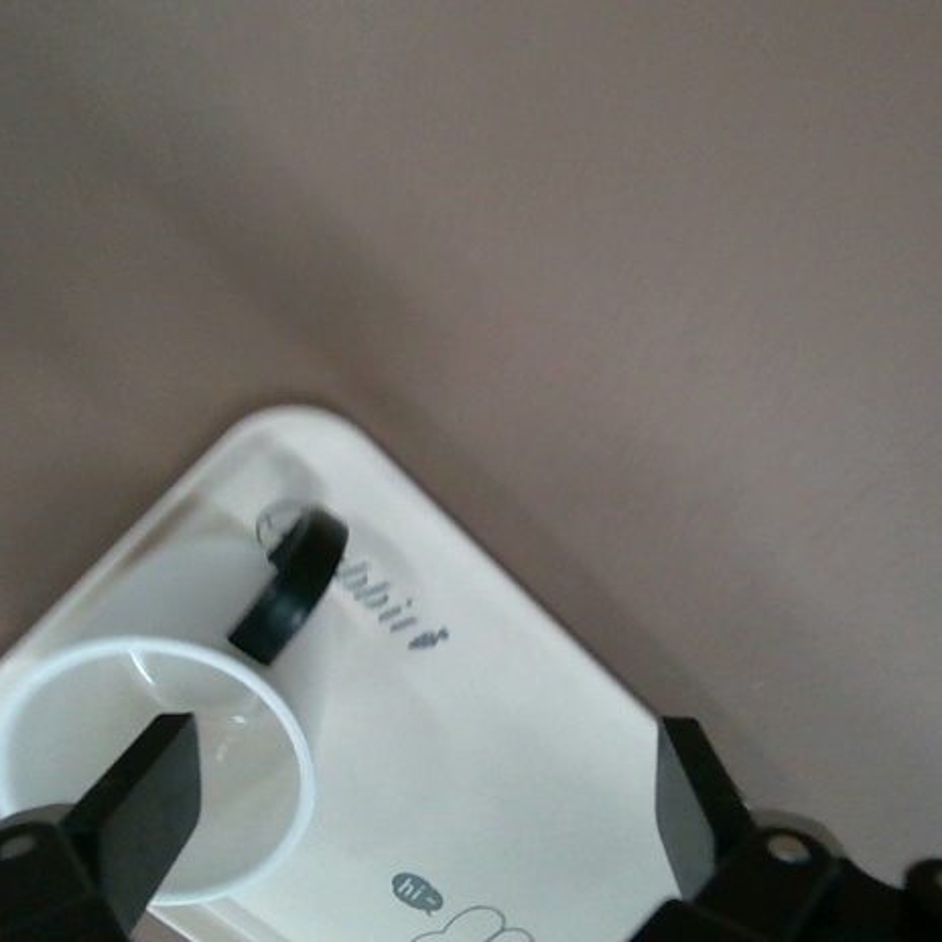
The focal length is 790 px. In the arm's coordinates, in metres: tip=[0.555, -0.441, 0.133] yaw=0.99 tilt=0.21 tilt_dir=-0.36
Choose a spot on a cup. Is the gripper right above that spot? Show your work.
Cup: pixel (250, 780)
Going straight down, the gripper lands at: (431, 525)
Error right in the picture ≈ -0.067 m
Error up in the picture ≈ -0.079 m
Picture right, in the arm's axes = (cos(yaw), sin(yaw)) = (cos(0.99), sin(0.99)) = (0.549, 0.836)
Picture up, in the arm's axes = (-sin(yaw), cos(yaw)) = (-0.836, 0.549)
Move = error right · picture right + error up · picture up = -0.067 · (0.549, 0.836) + (-0.079) · (-0.836, 0.549) = (0.029, -0.099) m
New position = tip + move = (0.555, -0.441) + (0.029, -0.099) = (0.584, -0.540) m
Length of the move = √(0.029² + (-0.099)²) = 0.103 m
Lined up (within 0.02 m)? 0.103 ≥ 0.02, so no
